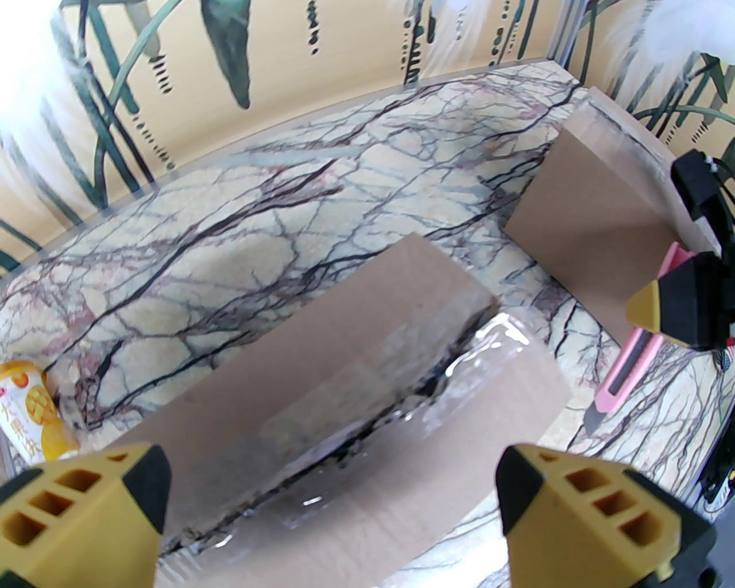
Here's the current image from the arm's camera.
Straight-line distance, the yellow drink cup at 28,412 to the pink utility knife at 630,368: 51.8 centimetres.
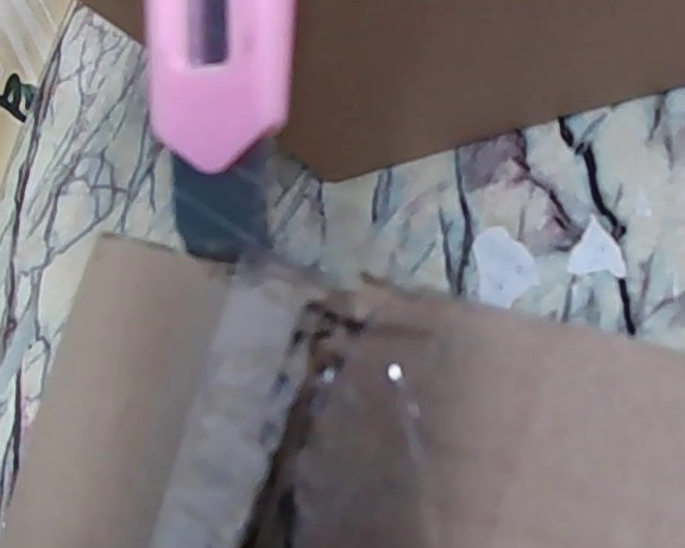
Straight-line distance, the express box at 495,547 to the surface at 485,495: 0.6 centimetres.
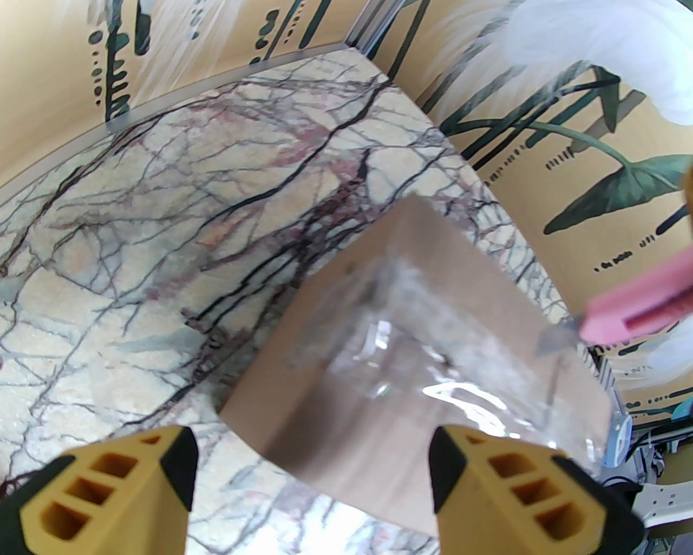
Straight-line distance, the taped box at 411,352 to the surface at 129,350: 21.1 centimetres.
